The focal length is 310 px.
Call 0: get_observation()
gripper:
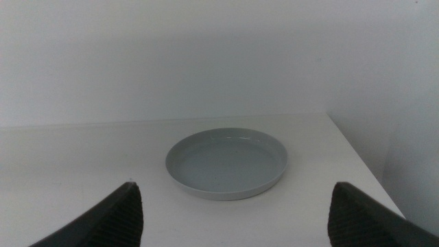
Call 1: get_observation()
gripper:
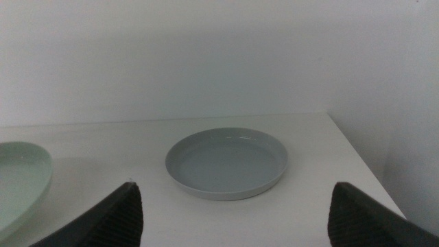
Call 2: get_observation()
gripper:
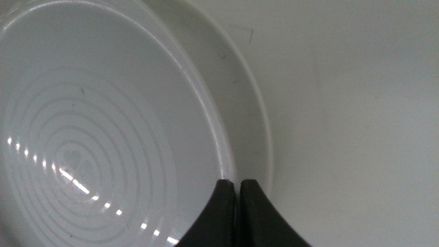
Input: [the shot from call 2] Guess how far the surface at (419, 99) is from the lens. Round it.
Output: ~15cm
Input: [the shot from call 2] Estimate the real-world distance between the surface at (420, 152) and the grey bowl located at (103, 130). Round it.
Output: ~16cm
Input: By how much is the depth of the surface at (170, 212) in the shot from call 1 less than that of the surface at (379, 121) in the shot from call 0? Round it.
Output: 27cm
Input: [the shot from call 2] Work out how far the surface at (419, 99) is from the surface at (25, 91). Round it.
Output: ~20cm
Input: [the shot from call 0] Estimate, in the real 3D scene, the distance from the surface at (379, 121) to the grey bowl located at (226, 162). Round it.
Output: ~38cm
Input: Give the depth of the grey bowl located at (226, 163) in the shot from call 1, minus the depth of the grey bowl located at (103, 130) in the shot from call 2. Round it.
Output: 33cm
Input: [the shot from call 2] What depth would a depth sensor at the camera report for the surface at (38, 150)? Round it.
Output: ~17cm
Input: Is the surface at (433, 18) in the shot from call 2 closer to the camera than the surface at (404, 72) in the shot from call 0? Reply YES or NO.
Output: YES
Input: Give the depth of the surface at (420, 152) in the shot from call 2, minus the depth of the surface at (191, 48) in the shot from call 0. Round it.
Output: -44cm
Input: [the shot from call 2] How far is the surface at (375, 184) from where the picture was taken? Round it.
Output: ~16cm
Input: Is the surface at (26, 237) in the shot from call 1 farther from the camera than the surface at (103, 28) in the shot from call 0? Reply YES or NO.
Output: NO
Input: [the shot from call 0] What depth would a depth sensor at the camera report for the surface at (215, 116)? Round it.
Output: ~66cm
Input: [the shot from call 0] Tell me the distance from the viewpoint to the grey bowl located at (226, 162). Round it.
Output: ~49cm
